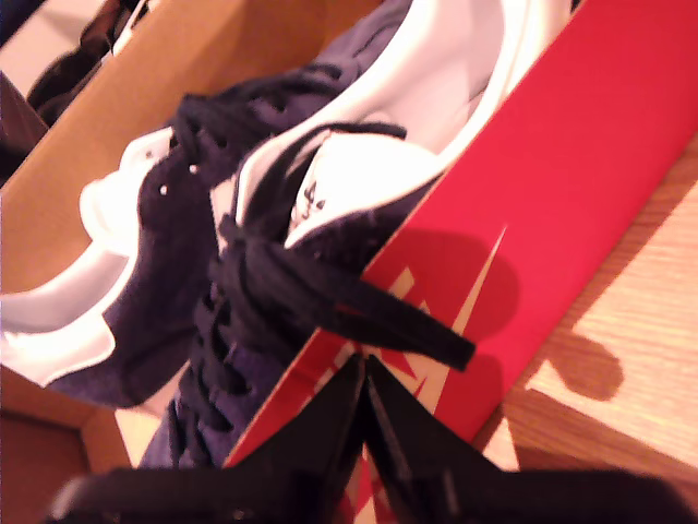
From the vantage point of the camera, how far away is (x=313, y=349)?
0.11 m

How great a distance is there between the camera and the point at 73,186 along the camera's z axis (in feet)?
0.79

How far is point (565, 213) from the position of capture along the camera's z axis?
146 millimetres

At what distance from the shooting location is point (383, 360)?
0.13 metres

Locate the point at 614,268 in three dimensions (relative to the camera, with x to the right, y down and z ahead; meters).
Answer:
(0.090, 0.002, 0.173)

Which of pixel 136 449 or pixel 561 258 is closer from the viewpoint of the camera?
pixel 561 258

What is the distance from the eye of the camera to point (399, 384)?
0.365 ft

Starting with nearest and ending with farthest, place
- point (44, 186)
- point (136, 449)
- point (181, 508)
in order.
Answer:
point (181, 508) → point (44, 186) → point (136, 449)

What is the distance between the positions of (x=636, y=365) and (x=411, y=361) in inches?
2.96

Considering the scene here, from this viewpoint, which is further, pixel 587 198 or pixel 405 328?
pixel 587 198

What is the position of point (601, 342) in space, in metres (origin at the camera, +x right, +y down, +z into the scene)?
(0.081, 0.027, 0.164)

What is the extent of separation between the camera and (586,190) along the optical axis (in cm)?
14.7

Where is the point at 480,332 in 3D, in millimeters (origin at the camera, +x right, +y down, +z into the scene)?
(37, 21, 148)

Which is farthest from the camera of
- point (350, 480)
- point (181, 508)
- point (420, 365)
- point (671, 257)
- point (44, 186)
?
point (44, 186)

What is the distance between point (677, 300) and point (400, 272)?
3.88 inches

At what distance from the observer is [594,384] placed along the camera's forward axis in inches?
6.29

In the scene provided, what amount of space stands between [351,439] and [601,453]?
3.59 inches

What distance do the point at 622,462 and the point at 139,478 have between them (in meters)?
0.14

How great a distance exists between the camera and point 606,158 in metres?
0.15

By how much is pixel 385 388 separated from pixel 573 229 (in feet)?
0.27

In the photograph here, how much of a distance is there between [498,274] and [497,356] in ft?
0.11

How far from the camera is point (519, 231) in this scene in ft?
0.45

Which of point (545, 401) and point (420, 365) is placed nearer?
point (420, 365)
